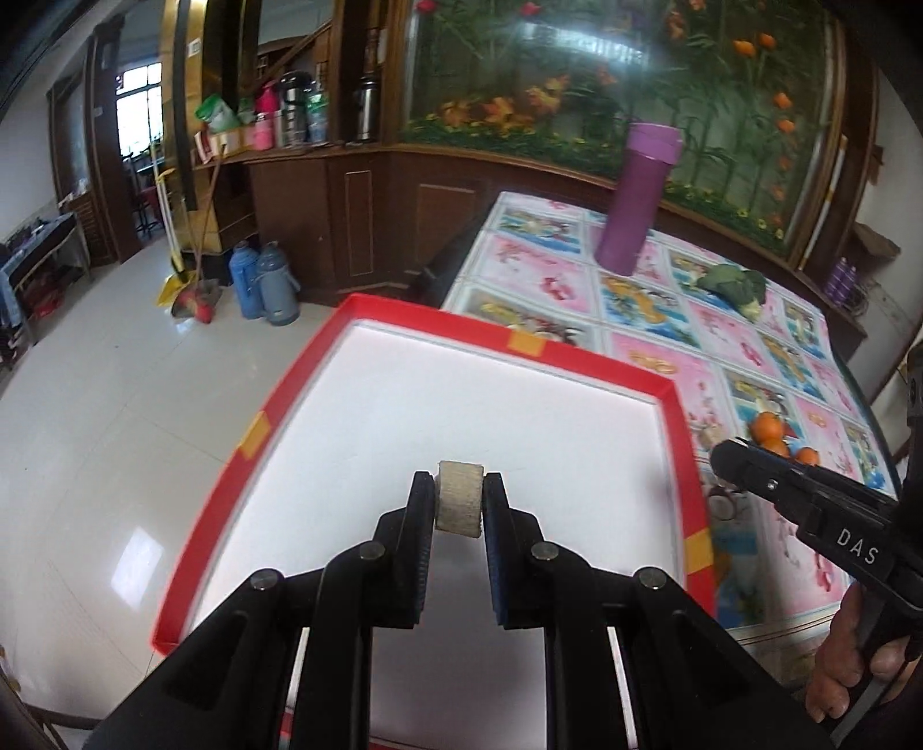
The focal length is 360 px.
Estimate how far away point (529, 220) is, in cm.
52.2
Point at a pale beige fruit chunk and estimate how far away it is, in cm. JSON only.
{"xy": [459, 498], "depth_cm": 11.1}
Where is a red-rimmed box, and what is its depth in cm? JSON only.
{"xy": [581, 357], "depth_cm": 25.4}
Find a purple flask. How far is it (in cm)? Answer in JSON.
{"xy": [635, 199], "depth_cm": 36.6}
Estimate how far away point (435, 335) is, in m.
0.268
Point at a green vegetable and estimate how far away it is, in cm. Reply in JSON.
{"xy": [733, 286], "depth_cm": 43.1}
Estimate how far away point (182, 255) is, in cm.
156.1
